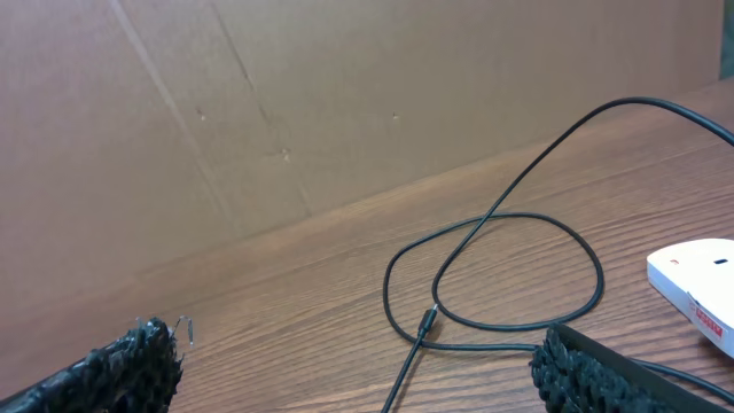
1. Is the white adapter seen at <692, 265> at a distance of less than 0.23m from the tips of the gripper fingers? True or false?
False.
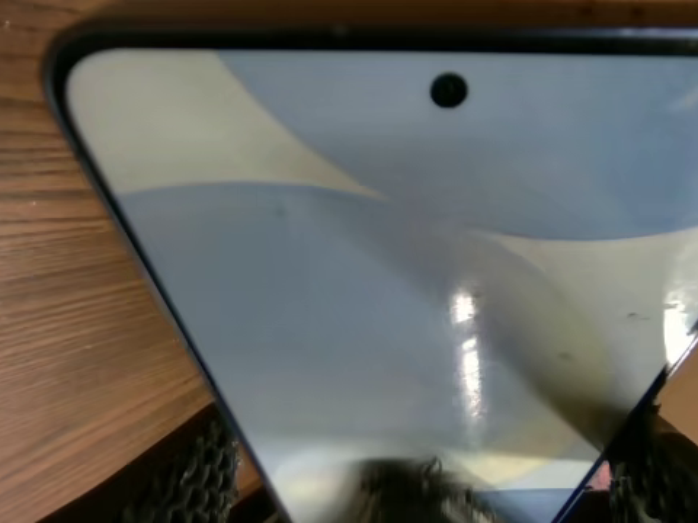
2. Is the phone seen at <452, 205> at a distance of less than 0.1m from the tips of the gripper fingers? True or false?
True.
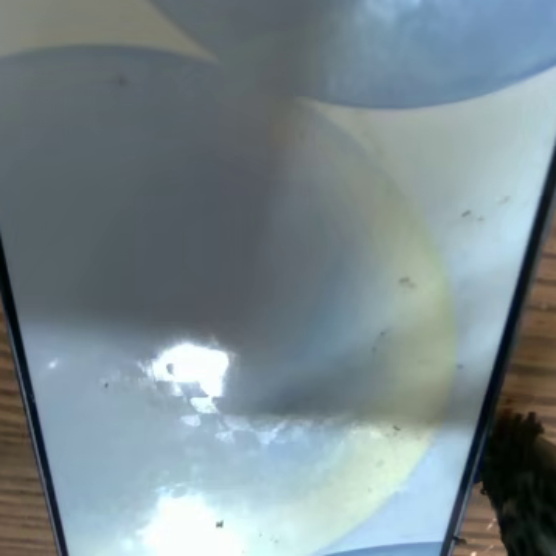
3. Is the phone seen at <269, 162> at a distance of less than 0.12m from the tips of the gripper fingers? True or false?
True.
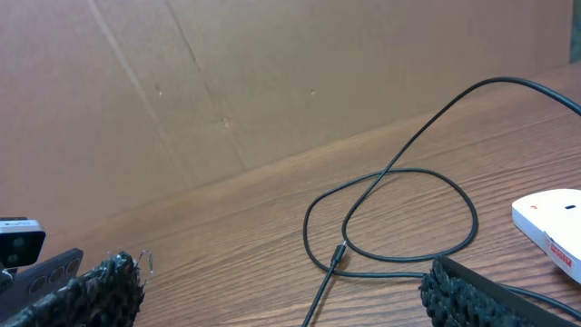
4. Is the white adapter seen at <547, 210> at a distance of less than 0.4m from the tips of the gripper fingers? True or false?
True.
